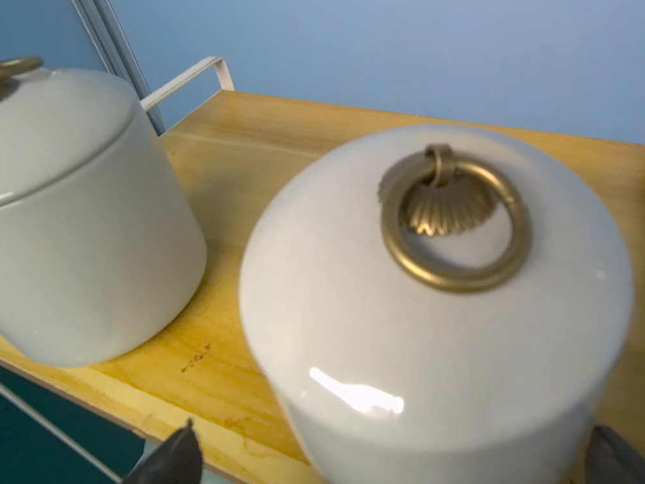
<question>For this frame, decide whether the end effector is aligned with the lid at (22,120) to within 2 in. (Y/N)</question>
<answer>N.</answer>
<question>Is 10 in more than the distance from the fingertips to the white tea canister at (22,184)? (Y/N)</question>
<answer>Y.</answer>
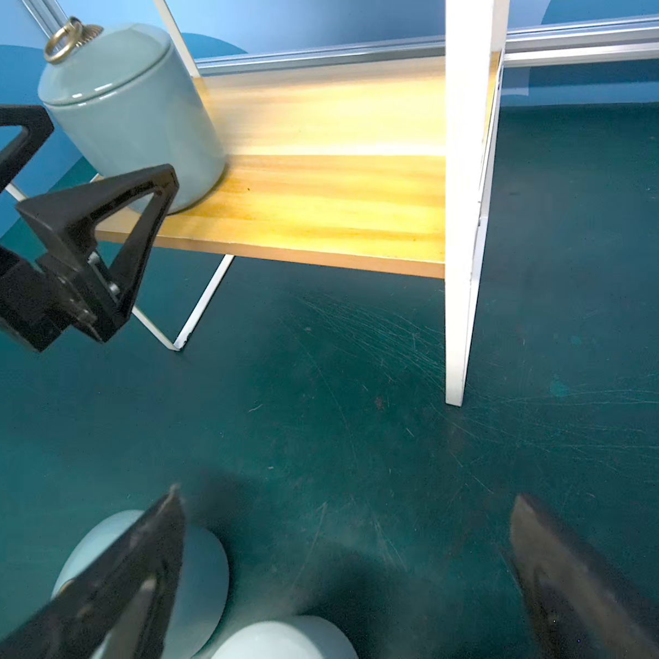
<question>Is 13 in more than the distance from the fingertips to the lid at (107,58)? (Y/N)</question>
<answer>Y.</answer>
